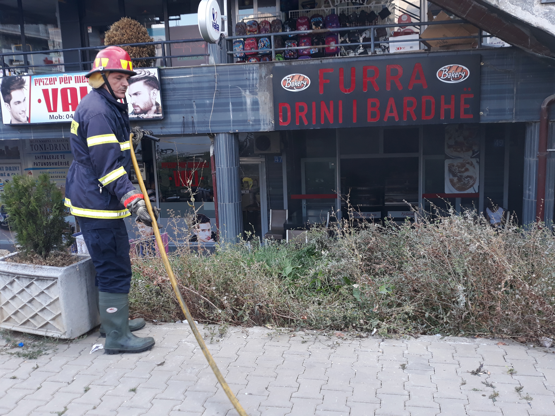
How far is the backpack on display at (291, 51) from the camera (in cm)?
810.2
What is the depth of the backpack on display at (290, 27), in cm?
835.2
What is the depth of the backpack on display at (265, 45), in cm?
813.3
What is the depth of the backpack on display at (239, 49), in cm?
803.9
